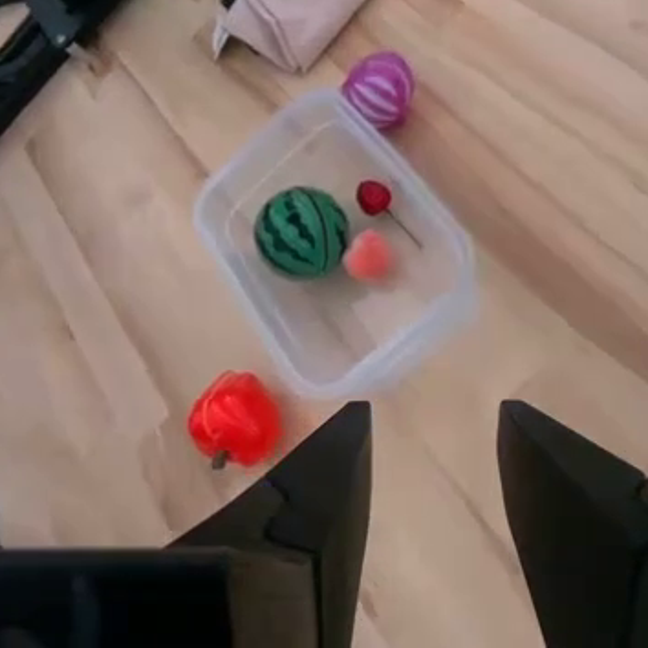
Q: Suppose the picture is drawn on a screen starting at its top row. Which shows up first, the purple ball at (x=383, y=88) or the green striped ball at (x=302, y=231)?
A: the purple ball
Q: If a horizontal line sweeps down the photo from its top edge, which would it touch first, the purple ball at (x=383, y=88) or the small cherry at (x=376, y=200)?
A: the purple ball
